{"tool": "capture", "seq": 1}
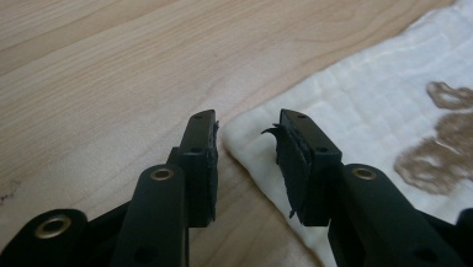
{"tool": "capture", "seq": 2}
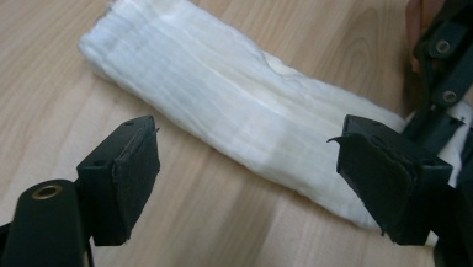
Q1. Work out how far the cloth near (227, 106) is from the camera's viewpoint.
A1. Approximately 14.0 cm

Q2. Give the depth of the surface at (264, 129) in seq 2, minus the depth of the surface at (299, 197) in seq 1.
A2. 5.7 cm

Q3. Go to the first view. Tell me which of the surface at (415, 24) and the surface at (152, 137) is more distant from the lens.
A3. The surface at (415, 24)

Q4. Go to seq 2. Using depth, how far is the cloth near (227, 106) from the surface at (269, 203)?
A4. Approximately 5.4 cm

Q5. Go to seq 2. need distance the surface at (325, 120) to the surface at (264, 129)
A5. Approximately 3.5 cm

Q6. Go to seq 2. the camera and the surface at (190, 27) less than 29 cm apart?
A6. Yes

